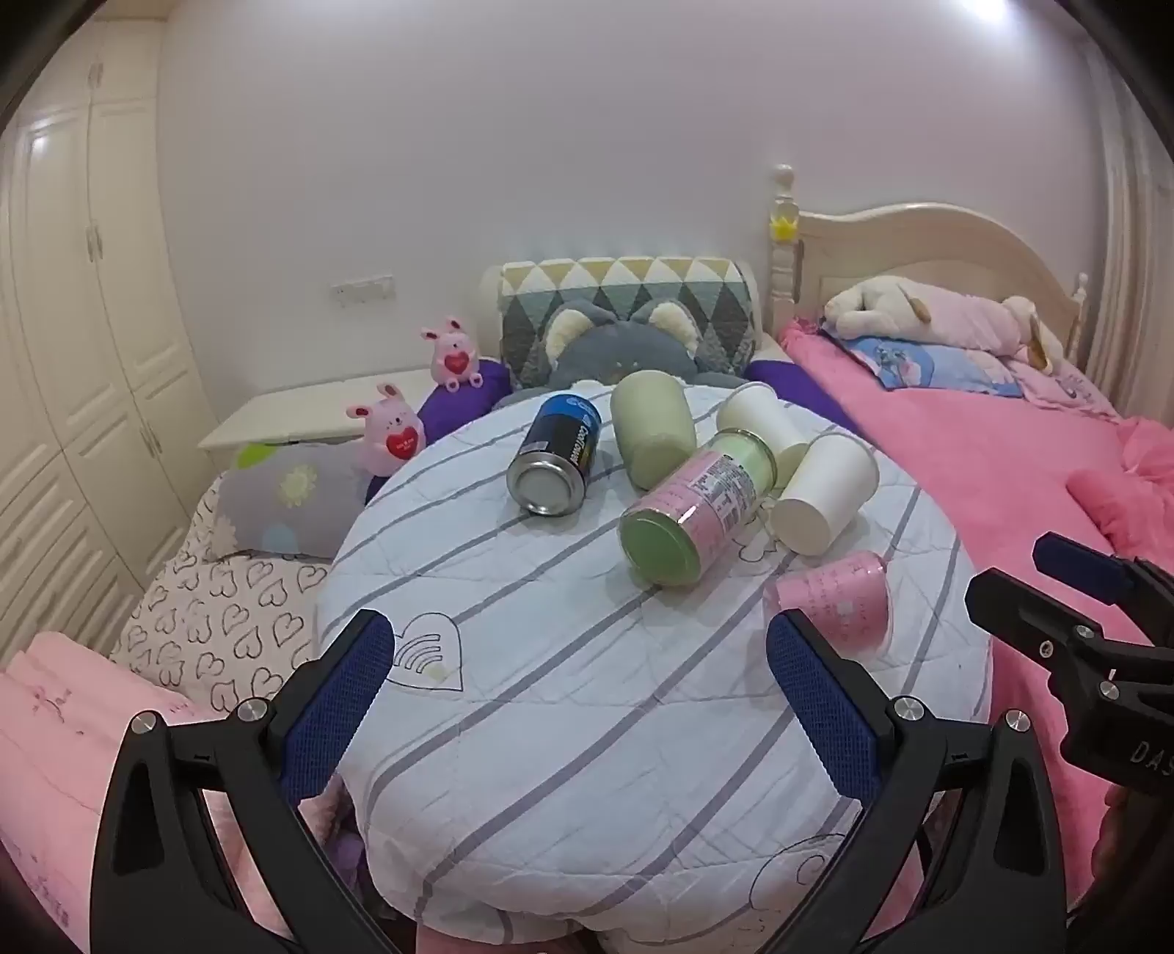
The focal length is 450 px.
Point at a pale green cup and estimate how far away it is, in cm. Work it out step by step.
Pixel: (650, 409)
Opposite edges: (615, 438), (691, 416)
Size in pixels = √((691 − 615)² + (438 − 416)²) = 79 px
True size ≈ 7.1 cm
Depth = focal length × true size / size in pixels = 450 × 7.1 / 79 = 40.4 cm
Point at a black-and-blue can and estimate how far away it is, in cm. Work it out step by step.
Pixel: (548, 475)
Opposite edges: (521, 445), (591, 462)
Size in pixels = √((591 − 521)² + (462 − 445)²) = 72 px
True size ≈ 5.7 cm
Depth = focal length × true size / size in pixels = 450 × 5.7 / 72 = 35.6 cm
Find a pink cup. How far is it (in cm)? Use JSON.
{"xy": [841, 597], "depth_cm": 20.6}
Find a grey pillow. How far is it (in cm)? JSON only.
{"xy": [295, 501], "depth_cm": 93.3}
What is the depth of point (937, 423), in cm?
73.6
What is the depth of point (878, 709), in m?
0.06
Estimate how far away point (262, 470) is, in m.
0.99
